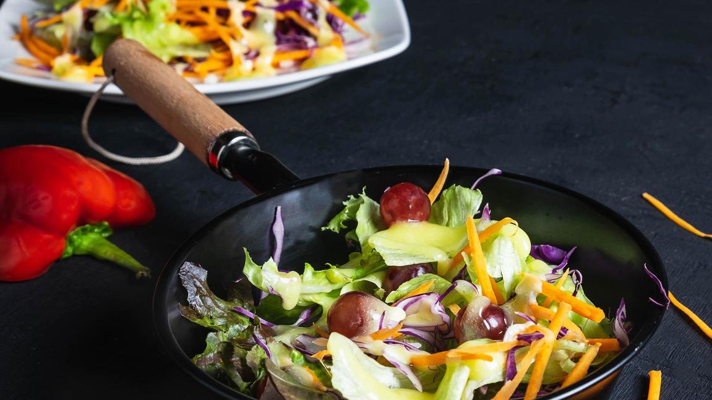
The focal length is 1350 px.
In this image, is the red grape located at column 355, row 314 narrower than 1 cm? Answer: No.
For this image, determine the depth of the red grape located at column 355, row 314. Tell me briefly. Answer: It's 51.0 cm away.
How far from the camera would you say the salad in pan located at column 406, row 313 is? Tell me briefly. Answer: 52.9 cm or so.
